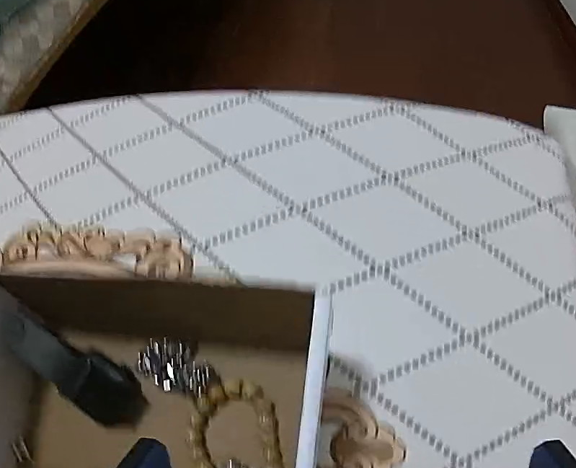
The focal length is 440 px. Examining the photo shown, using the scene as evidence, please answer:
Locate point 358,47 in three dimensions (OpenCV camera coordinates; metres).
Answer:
(0.169, -0.500, 1.096)

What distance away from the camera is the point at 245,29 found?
117.7cm

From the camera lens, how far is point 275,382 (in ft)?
0.708

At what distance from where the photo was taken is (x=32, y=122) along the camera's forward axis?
1.176ft

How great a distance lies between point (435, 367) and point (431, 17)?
125.5 cm

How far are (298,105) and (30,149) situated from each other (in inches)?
9.10

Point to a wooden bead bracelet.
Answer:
[236, 463]

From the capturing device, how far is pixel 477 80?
3.332 ft

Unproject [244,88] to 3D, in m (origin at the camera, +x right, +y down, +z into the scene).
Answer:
(-0.110, -0.353, 1.032)

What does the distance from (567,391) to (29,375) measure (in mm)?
311

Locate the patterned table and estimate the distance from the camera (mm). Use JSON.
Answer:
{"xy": [352, 203], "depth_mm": 273}

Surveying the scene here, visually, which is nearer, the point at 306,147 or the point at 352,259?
the point at 352,259

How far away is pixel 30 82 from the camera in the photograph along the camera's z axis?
521mm

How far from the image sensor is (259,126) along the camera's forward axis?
316 mm

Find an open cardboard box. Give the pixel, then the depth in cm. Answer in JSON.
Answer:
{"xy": [305, 447], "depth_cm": 13.5}

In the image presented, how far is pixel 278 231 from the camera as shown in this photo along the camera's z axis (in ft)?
0.875

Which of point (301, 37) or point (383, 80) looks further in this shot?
point (301, 37)

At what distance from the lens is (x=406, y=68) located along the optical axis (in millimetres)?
1043

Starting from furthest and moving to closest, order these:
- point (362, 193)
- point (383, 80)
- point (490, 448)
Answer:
point (383, 80) → point (362, 193) → point (490, 448)

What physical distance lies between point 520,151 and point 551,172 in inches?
1.11
